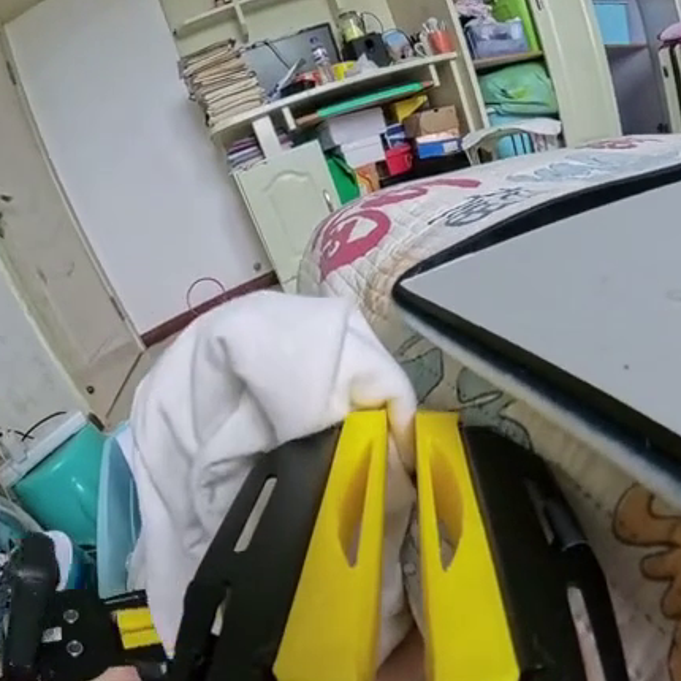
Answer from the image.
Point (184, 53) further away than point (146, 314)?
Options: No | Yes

No

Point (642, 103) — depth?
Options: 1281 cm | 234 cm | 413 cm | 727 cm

234 cm

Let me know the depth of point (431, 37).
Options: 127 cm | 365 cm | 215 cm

215 cm

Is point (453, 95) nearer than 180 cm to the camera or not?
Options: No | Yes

No

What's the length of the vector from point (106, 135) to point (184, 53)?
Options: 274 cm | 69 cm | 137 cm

69 cm

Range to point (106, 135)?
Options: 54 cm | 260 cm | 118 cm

260 cm

